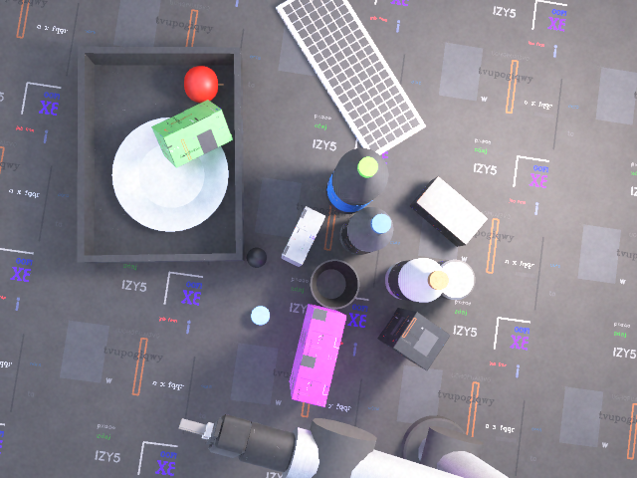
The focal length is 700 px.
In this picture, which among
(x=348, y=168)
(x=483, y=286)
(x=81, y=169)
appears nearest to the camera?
(x=348, y=168)

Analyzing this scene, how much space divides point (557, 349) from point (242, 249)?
657 millimetres

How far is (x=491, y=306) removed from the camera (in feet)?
4.55

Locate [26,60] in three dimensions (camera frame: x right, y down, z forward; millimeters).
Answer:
(-570, -349, 1362)

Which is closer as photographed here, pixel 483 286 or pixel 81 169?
pixel 81 169

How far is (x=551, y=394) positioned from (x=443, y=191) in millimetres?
462

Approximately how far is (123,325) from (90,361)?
3.69 inches

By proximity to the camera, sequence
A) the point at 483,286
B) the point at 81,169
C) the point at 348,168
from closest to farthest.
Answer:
the point at 348,168
the point at 81,169
the point at 483,286

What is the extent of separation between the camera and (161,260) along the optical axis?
50.39 inches

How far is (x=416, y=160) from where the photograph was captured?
1.40 meters

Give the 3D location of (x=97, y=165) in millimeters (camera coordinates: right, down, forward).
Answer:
(-430, -142, 1355)

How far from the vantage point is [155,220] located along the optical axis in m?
1.34

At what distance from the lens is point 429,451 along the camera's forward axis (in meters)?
1.23

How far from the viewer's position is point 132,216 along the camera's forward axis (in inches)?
52.58

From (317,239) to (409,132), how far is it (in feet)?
0.92

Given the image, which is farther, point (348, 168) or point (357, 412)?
point (357, 412)

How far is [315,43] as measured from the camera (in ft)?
4.54

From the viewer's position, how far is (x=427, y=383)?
1.37m

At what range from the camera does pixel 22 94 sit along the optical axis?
1357 mm

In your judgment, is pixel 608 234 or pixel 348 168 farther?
pixel 608 234

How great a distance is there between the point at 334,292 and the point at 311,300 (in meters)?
0.05

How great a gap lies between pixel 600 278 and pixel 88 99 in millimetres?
1062

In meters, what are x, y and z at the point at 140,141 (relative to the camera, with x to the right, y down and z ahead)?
(-0.344, -0.188, 1.351)
